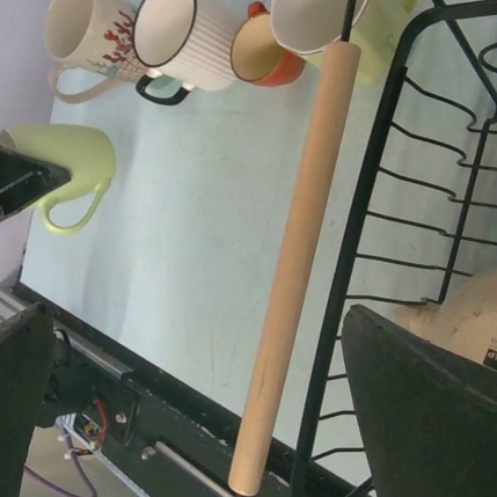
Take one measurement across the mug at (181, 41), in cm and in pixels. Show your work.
True span ~ 10.2 cm
Edge pixels: (134, 41), (231, 41)
Apparent span = 231 - 134 = 97 px
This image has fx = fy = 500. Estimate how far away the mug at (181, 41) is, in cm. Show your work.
Distance = focal length * true span / apparent span = 500 * 10.2 / 97 = 52.6 cm
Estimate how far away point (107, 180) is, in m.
0.529
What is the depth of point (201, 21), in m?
0.466
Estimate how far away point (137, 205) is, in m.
0.648
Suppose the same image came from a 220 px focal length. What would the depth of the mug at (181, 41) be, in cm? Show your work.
Distance = focal length * true span / apparent span = 220 * 10.2 / 97 = 23.1 cm
